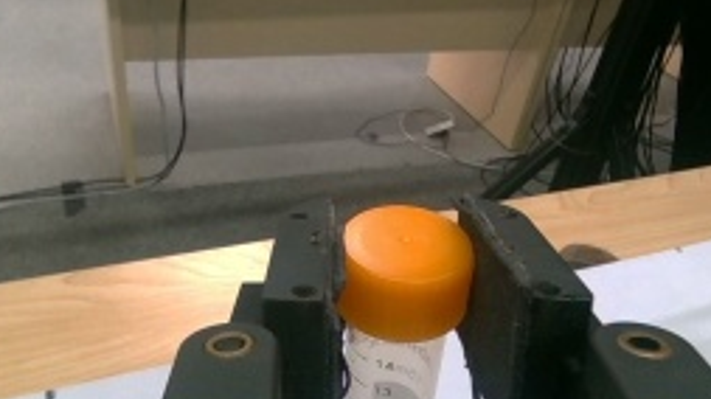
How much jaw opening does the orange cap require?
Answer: 0.7 inches
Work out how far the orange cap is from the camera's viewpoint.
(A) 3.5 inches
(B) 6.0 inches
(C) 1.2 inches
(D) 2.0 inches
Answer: (A) 3.5 inches
